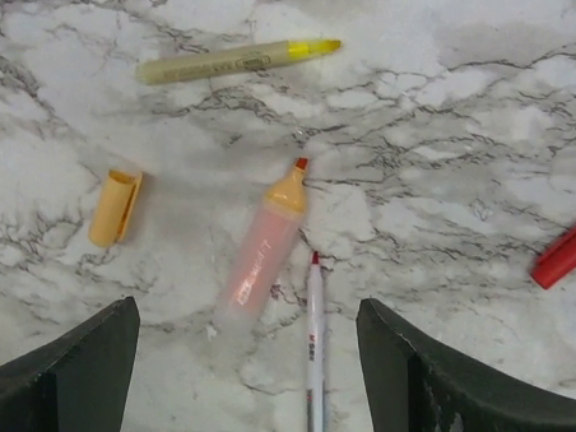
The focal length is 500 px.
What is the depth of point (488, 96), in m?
0.24
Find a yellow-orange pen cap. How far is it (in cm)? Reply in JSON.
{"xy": [121, 189], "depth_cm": 26.4}
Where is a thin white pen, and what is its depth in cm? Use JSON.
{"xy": [316, 402], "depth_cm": 28.2}
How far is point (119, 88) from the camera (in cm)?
27.4
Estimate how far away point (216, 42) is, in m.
0.26
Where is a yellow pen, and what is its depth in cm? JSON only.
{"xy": [256, 57], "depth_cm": 24.7}
